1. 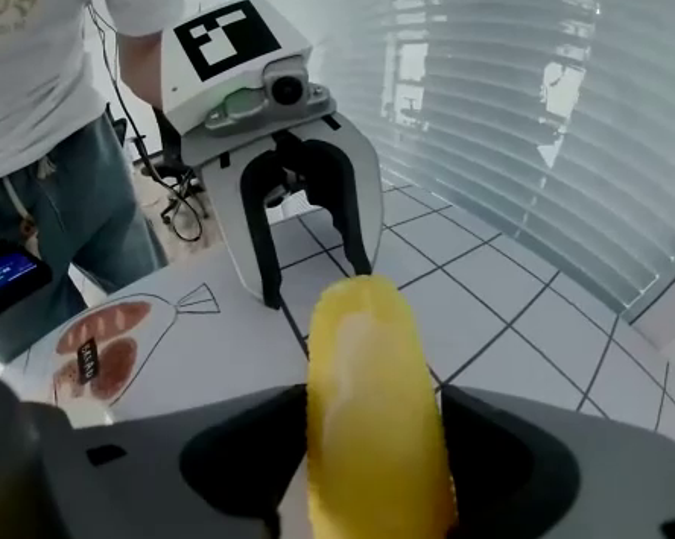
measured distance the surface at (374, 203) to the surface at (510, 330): 120 mm.
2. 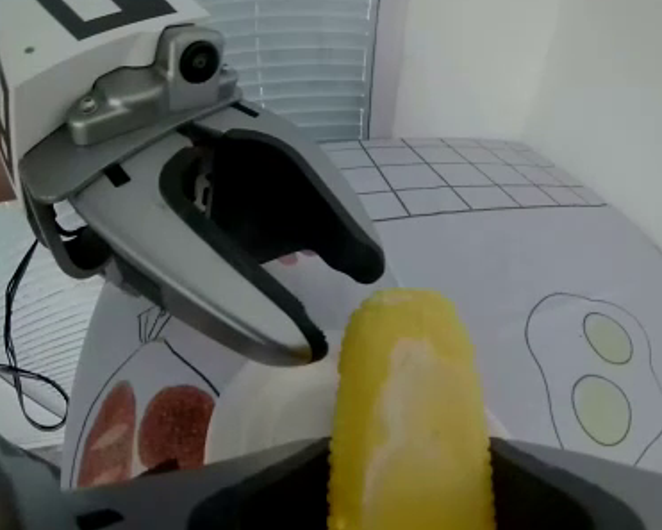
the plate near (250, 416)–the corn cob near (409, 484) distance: 87 mm.
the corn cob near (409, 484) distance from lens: 50 mm.
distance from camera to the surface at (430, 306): 91 mm.
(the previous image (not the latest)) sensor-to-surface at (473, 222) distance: 212 mm.
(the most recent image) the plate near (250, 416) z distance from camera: 115 mm.
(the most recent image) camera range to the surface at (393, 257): 199 mm.
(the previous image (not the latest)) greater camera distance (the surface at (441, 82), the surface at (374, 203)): The surface at (441, 82).
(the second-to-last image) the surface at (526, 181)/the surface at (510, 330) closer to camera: The surface at (510, 330).
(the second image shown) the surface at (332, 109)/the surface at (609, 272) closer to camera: The surface at (609, 272).
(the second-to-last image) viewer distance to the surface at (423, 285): 158 mm.
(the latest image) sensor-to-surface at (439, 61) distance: 334 mm.
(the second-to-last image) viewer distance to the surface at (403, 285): 160 mm.
